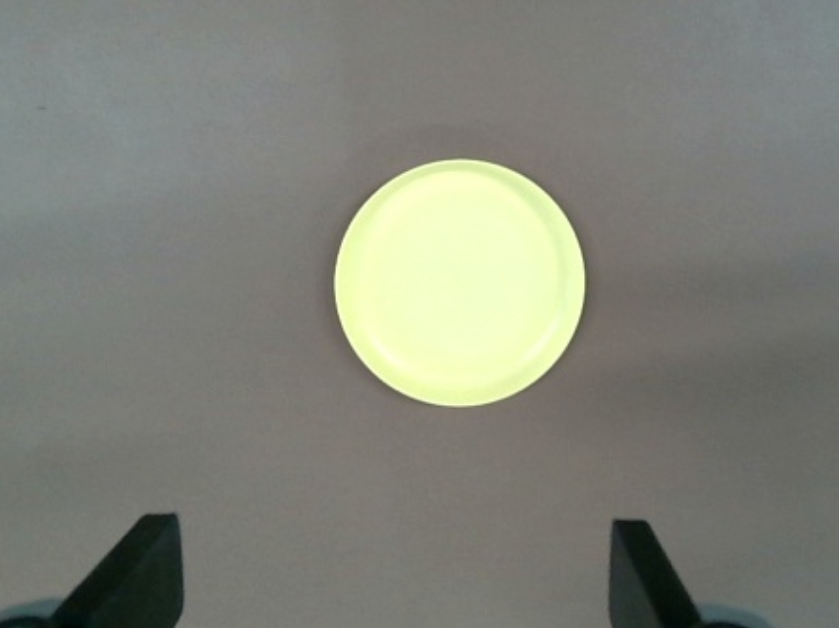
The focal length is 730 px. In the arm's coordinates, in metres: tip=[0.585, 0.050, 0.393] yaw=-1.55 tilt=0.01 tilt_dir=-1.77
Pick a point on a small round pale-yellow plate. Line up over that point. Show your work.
Small round pale-yellow plate: at (460, 280)
Spot straight below the gripper: (425, 291)
Offset right in the picture: about 0.027 m
Offset up in the picture: about 0.007 m
Picture right, in the arm's axes = (cos(yaw), sin(yaw)) = (cos(-1.55), sin(-1.55)) = (0.021, -1.000)
Picture up, in the arm's axes = (-sin(yaw), cos(yaw)) = (1.000, 0.021)
Move = offset right * picture right + offset up * picture up = 0.027 * (0.021, -1.000) + 0.007 * (1.000, 0.021) = (0.008, -0.027) m
Target = tip + move = (0.585, 0.050) + (0.008, -0.027) = (0.593, 0.023) m
Length of the move = sqrt(0.008^2 + (-0.027)^2) = 0.028 m
Lined up already (within 0.02 m)? 0.028 >= 0.02, so no
